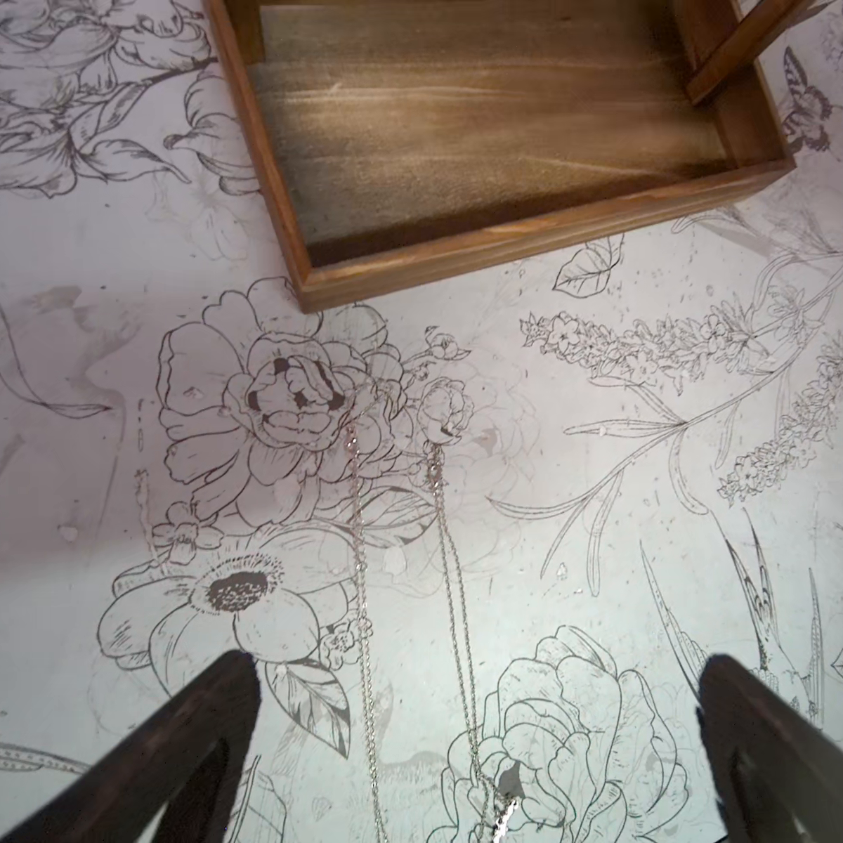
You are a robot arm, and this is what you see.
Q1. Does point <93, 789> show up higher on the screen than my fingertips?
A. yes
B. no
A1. B

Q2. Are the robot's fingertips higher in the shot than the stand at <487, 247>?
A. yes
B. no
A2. B

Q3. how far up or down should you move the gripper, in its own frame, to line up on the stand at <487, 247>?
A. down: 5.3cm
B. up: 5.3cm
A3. B

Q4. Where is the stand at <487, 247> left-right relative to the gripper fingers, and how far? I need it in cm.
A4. Right: 0.3cm

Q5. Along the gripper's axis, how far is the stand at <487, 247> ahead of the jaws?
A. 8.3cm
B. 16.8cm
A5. B

